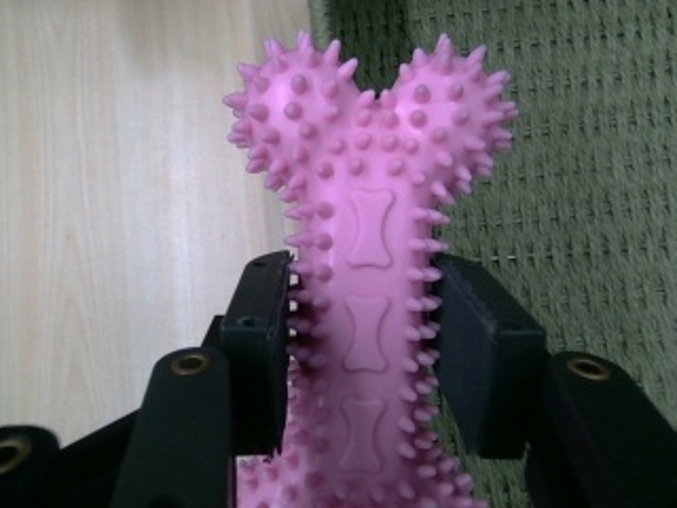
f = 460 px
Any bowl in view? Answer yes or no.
No
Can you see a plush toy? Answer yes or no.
No
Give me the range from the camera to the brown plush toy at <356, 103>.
Not in view
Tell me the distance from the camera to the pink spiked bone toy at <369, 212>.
7.5 cm
